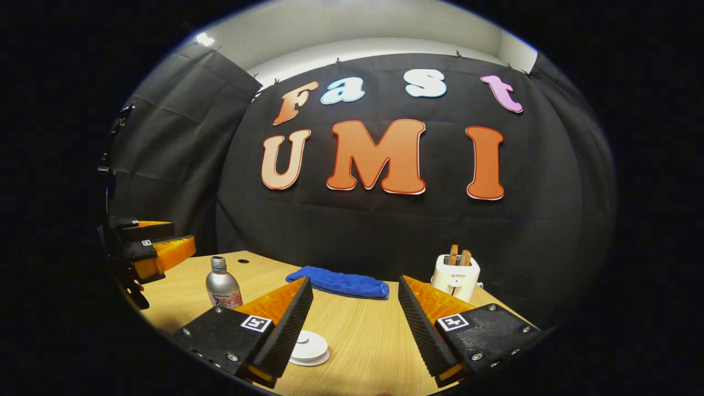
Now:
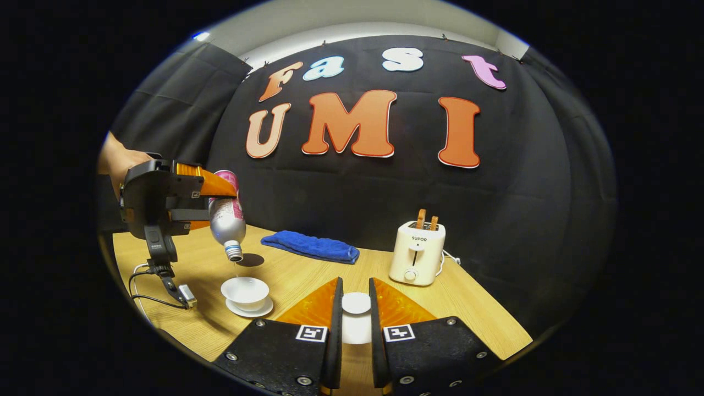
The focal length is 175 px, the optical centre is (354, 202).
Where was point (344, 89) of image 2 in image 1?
[368, 117]
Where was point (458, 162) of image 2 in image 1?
[485, 195]
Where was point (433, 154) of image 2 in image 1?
[461, 188]
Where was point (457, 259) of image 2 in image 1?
[480, 284]
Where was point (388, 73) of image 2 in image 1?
[413, 99]
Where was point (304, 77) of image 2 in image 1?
[322, 100]
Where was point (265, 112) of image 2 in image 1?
[281, 138]
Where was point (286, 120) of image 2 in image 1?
[306, 149]
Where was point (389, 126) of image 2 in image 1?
[419, 161]
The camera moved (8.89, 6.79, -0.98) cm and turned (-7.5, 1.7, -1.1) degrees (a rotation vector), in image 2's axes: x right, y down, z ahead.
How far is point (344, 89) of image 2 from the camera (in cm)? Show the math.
In image 1: (368, 117)
Lens distortion: too large to triangulate
Depth by eye ≈ 61.0 cm
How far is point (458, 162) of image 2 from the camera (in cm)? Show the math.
In image 1: (485, 195)
Lens distortion: too large to triangulate
Depth by eye ≈ 49.1 cm
